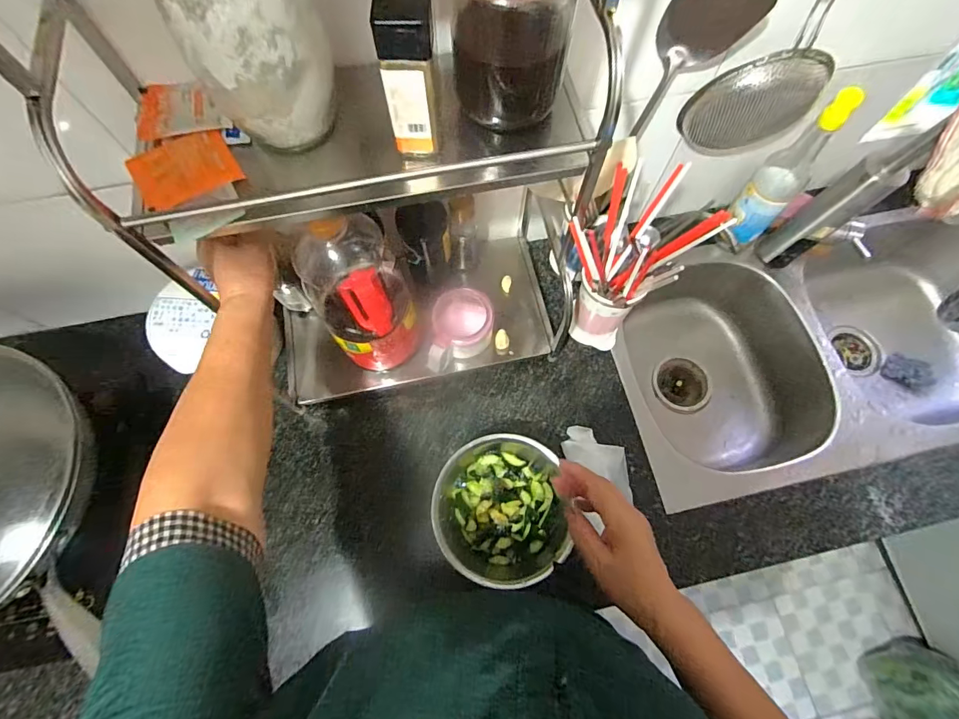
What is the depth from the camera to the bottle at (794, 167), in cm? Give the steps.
Edge pixels: (864, 90), (724, 236)
Physical size across the line of sight ≈ 29.4 cm
Size in pixels = √((864 − 724)² + (236 − 90)²) = 202 px
Focal length ≈ 430 px
Distance = focal length × physical size / size in pixels = 430 × 29.4 / 202 = 62.6 cm
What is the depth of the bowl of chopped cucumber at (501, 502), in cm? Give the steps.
Edge pixels: (501, 433), (501, 589)
Physical size across the line of sight ≈ 20.1 cm
Size in pixels = 589 − 433 = 156 px
Distance = focal length × physical size / size in pixels = 430 × 20.1 / 156 = 55.4 cm
